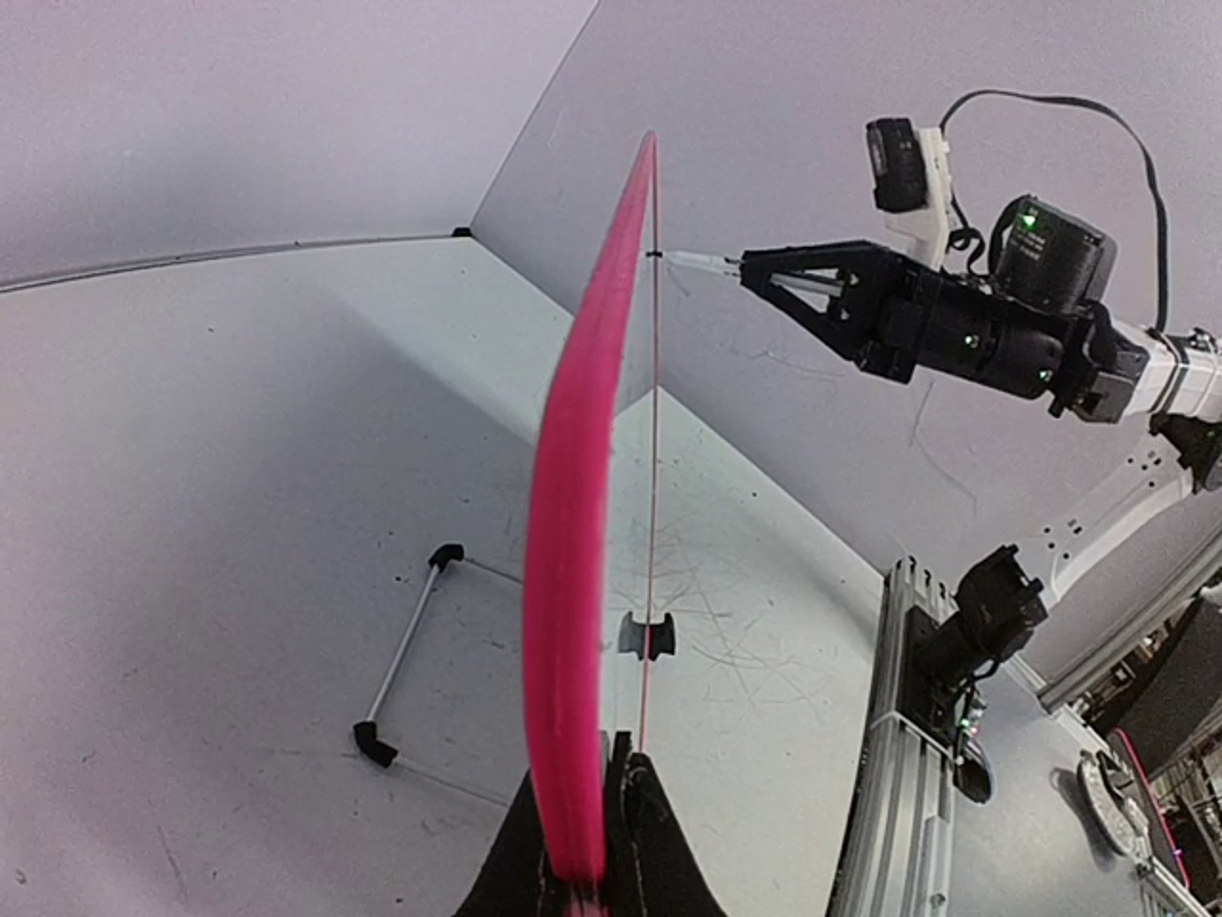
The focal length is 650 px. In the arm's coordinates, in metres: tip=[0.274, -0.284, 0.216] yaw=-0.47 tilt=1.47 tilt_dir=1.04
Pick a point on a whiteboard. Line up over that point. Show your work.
Whiteboard: at (466, 673)
Spot straight below the gripper: below the image
Error right in the image ≈ 0.033 m
Error up in the image ≈ 0.175 m
Image right, in the arm's axes = (cos(yaw), sin(yaw)) = (cos(-0.47), sin(-0.47)) = (0.892, -0.453)
Image up, in the arm's axes = (-sin(yaw), cos(yaw)) = (0.453, 0.892)
Move = error right × image right + error up × image up = 0.033 × (0.892, -0.453) + 0.175 × (0.453, 0.892) = (0.109, 0.141) m
New position = tip + move = (0.274, -0.284) + (0.109, 0.141) = (0.383, -0.143) m
Length of the move = √(0.109² + 0.141²) = 0.178 m
Lined up already (within 0.02 m)? 0.178 ≥ 0.02, so no
